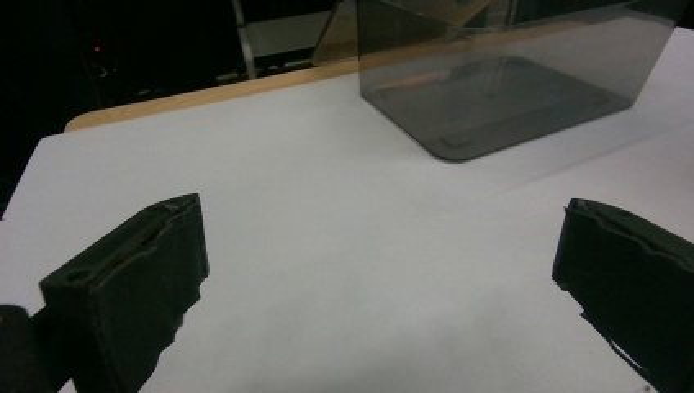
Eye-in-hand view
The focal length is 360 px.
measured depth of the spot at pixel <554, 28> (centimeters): 23.2
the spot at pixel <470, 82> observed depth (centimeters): 23.4
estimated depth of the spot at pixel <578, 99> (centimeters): 28.9
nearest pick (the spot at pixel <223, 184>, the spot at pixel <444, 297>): spot at pixel <444, 297>
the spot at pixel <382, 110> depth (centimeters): 33.9
